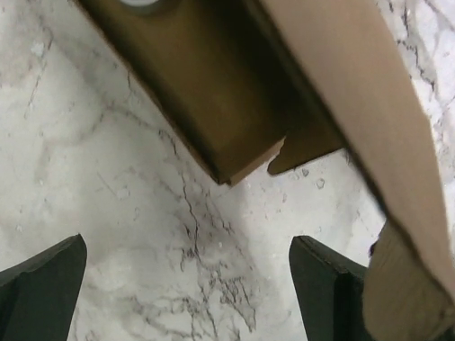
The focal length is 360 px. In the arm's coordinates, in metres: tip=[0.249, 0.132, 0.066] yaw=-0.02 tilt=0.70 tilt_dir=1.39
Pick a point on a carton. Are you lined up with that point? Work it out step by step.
Carton: at (254, 66)
Going straight down, the gripper lands at: (176, 212)
Offset right in the picture ≈ 0.039 m
Offset up in the picture ≈ 0.078 m
Picture right, in the arm's axes = (cos(yaw), sin(yaw)) = (cos(-0.02), sin(-0.02)) = (1.000, -0.020)
Picture up, in the arm's axes = (-sin(yaw), cos(yaw)) = (0.020, 1.000)
Move = offset right × picture right + offset up × picture up = 0.039 × (1.000, -0.020) + 0.078 × (0.020, 1.000) = (0.041, 0.077) m
Target = tip + move = (0.249, 0.132) + (0.041, 0.077) = (0.290, 0.209) m
Length of the move = √(0.041² + 0.077²) = 0.087 m
Lined up (within 0.02 m)? 0.087 ≥ 0.02, so no
